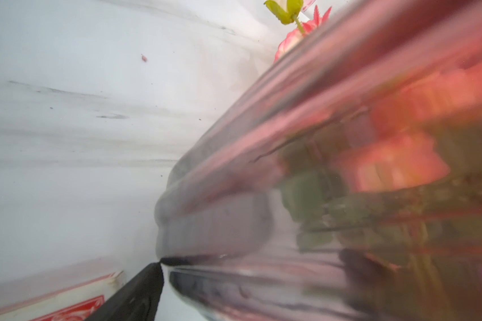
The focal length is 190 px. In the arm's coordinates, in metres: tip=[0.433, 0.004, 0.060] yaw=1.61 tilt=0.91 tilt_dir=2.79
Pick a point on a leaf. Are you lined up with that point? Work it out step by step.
Leaf: pixel (285, 19)
Spot straight below the gripper: (225, 264)
Error right in the picture: about 0.035 m
Error up in the picture: about 0.201 m
Picture right, in the arm's axes = (cos(yaw), sin(yaw)) = (cos(1.61), sin(1.61)) = (-0.039, 0.999)
Picture up, in the arm's axes = (-sin(yaw), cos(yaw)) = (-0.999, -0.039)
Move = error right * picture right + error up * picture up = 0.035 * (-0.039, 0.999) + 0.201 * (-0.999, -0.039) = (-0.202, 0.027) m
Goal = tip + move = (0.433, 0.004) + (-0.202, 0.027) = (0.231, 0.031) m
Distance to move = sqrt((-0.202)^2 + 0.027^2) = 0.204 m
Lined up (within 0.02 m)? 0.204 >= 0.02, so no
